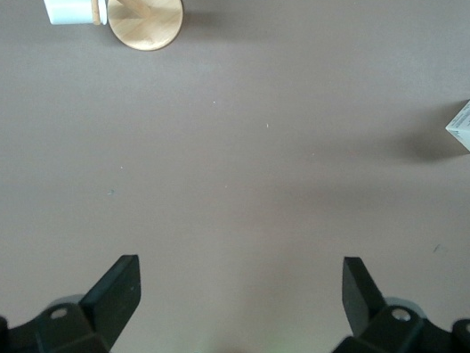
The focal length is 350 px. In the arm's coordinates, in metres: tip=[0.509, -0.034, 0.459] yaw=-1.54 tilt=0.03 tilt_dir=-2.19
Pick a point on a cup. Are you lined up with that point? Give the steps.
Cup: at (67, 0)
Where the gripper would land: (251, 154)
Offset right in the image ~ -0.225 m
Offset up in the image ~ 0.222 m
Image right, in the arm's axes = (cos(yaw), sin(yaw)) = (cos(-1.54), sin(-1.54)) = (0.031, -1.000)
Image up, in the arm's axes = (-sin(yaw), cos(yaw)) = (1.000, 0.031)
Move = offset right * image right + offset up * image up = -0.225 * (0.031, -1.000) + 0.222 * (1.000, 0.031) = (0.215, 0.232) m
Goal = tip + move = (0.509, -0.034) + (0.215, 0.232) = (0.724, 0.198) m
Length of the move = sqrt(0.215**2 + 0.232**2) = 0.316 m
Lined up (within 0.02 m)? 0.316 >= 0.02, so no
